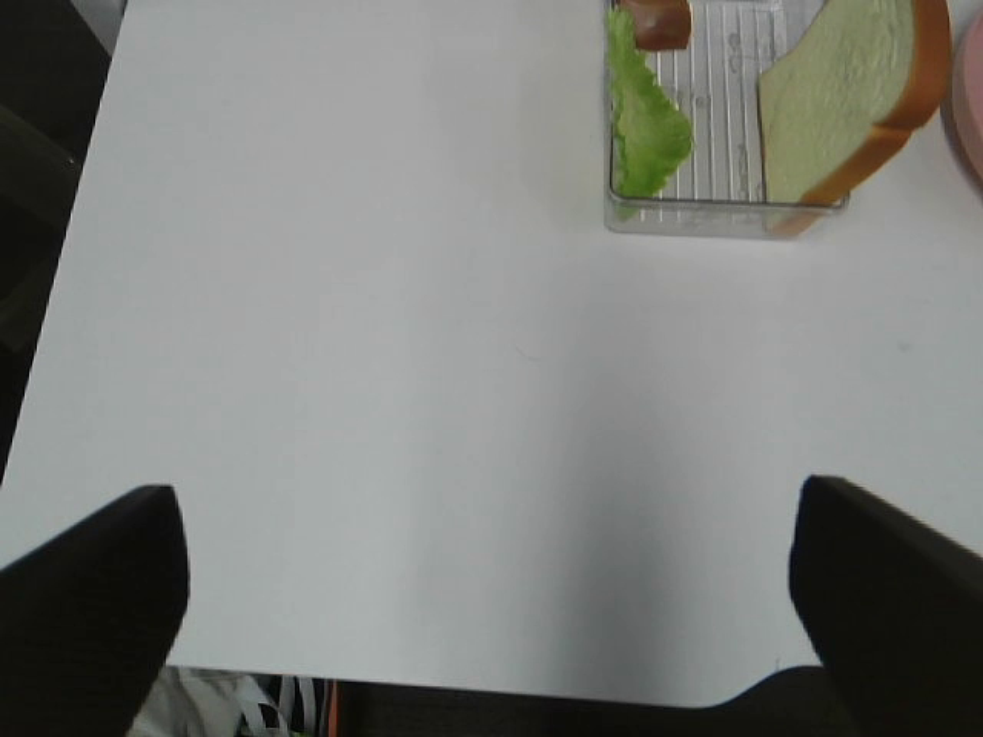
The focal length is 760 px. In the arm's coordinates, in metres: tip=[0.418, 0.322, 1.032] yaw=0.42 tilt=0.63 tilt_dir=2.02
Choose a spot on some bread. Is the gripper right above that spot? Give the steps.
Bread: pixel (845, 99)
Going straight down, the gripper lands at: (483, 537)
Error right in the image: about 0.181 m
Error up in the image: about 0.221 m
Image right, in the arm's axes = (cos(yaw), sin(yaw)) = (cos(0.42), sin(0.42)) = (0.913, 0.408)
Image up, in the arm's axes = (-sin(yaw), cos(yaw)) = (-0.408, 0.913)
Move = error right * image right + error up * image up = 0.181 * (0.913, 0.408) + 0.221 * (-0.408, 0.913) = (0.075, 0.276) m
Goal = tip + move = (0.418, 0.322) + (0.075, 0.276) = (0.493, 0.598) m
Length of the move = sqrt(0.075^2 + 0.276^2) = 0.286 m
Lined up (within 0.02 m)? 0.286 >= 0.02, so no
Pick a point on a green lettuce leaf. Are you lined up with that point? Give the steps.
Green lettuce leaf: pixel (653, 134)
Going straight down, the gripper lands at: (483, 537)
Error right in the image: about 0.097 m
Error up in the image: about 0.234 m
Image right, in the arm's axes = (cos(yaw), sin(yaw)) = (cos(0.42), sin(0.42)) = (0.913, 0.408)
Image up, in the arm's axes = (-sin(yaw), cos(yaw)) = (-0.408, 0.913)
Move = error right * image right + error up * image up = 0.097 * (0.913, 0.408) + 0.234 * (-0.408, 0.913) = (-0.007, 0.253) m
Goal = tip + move = (0.418, 0.322) + (-0.007, 0.253) = (0.411, 0.575) m
Length of the move = sqrt((-0.007)^2 + 0.253^2) = 0.253 m
Lined up (within 0.02 m)? 0.253 >= 0.02, so no
